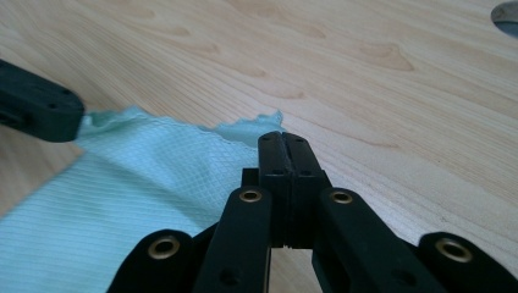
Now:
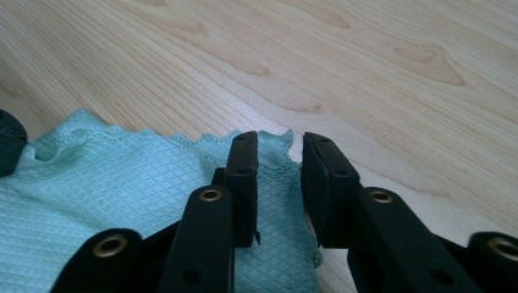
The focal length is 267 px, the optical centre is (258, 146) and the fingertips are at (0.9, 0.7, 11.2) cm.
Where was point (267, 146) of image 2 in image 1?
[265, 124]
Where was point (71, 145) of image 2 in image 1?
[120, 120]
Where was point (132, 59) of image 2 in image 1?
[167, 73]
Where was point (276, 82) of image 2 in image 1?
[271, 80]
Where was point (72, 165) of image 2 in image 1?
[123, 136]
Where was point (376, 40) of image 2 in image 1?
[346, 44]
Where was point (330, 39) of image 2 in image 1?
[310, 47]
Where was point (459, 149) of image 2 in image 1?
[407, 115]
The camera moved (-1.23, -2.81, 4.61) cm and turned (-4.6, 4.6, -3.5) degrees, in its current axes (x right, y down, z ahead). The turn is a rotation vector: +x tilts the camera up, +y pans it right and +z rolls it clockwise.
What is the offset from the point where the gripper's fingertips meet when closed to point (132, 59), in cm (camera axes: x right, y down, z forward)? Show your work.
In image 1: (167, 73)
Lens distortion: small
Without the rotation = (167, 73) rotated by (4.6, -4.6, 3.5) degrees = (145, 40)
Parallax in y = 40 - 59 = -19 px
Pixels from centre = 40 - 146 = -106 px
Depth = (focal length * move down - pixels from centre * move ahead) / parallax = (267 * (-2.81) - (-106) * 4.61) / (-19) = (-750.27 - (-488.66)) / (-19) = -261.61 / (-19) = 13.8 cm
Right of the camera = (x - centre x) * depth / focal length = (132 - 258) * 13.8 / 267 = -6.5 cm
Down from the camera = (y - centre y) * depth / focal length = (59 - 146) * 13.8 / 267 = -4.5 cm
From the fingertips = (right, down, depth) - fingertips = (-6.5, -4.5, 13.8) - (0.9, 0.7, 11.2) = (-7.4, -5.2, 2.6) cm
Between the fingers? no
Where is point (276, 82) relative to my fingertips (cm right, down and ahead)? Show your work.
In image 1: (271, 80)
Lens distortion: small
Without the rotation = (271, 80) rotated by (4.6, -4.6, 3.5) degrees = (254, 57)
Parallax in y = 57 - 82 = -25 px
Pixels from centre = 57 - 146 = -89 px
Depth = (focal length * move down - pixels from centre * move ahead) / parallax = (267 * (-2.81) - (-89) * 4.61) / (-25) = (-750.27 - (-410.29)) / (-25) = -339.98 / (-25) = 13.6 cm
Right of the camera = (x - centre x) * depth / focal length = (276 - 258) * 13.6 / 267 = 0.9 cm
Down from the camera = (y - centre y) * depth / focal length = (82 - 146) * 13.6 / 267 = -3.3 cm
From the fingertips = (right, down, depth) - fingertips = (0.9, -3.3, 13.6) - (0.9, 0.7, 11.2) = (0.0, -4.0, 2.4) cm
Between the fingers? no
